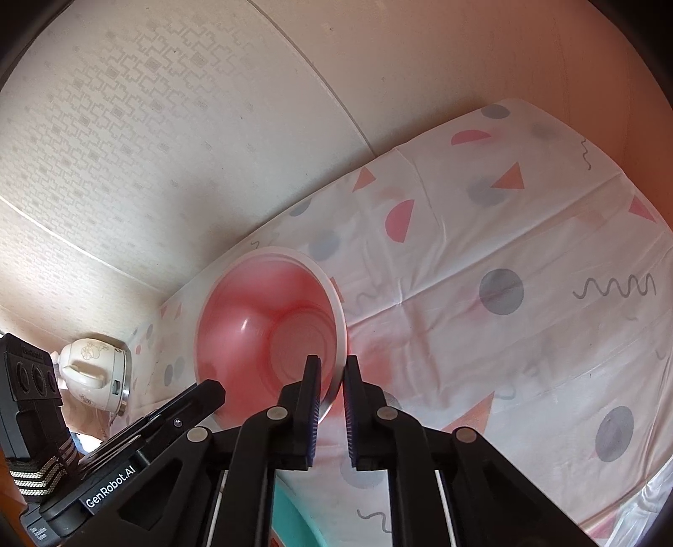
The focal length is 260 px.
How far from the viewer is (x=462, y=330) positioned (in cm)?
13.1

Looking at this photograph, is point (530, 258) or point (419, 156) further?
point (419, 156)

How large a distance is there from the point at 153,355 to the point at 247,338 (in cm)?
29.2

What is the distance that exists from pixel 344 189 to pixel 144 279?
347mm

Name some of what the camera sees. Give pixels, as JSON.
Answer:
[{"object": "cream appliance", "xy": [95, 372]}]

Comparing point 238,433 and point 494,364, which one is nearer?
point 238,433

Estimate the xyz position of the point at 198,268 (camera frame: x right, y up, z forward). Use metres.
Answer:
(-0.204, 0.039, 0.358)

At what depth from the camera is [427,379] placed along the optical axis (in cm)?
13.1

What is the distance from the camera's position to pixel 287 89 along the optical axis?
0.20 m

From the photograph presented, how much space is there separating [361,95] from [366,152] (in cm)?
7.4

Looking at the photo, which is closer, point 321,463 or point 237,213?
point 321,463

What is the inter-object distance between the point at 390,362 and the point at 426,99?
284 millimetres

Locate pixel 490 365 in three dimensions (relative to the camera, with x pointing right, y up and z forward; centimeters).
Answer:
(8.4, -3.8, 11.5)

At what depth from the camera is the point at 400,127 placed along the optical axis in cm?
25.1

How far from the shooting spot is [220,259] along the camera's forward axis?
1.060 ft

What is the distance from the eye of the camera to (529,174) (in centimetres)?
13.3

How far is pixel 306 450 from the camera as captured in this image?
0.220 feet

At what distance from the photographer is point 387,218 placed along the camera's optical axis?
0.630 feet
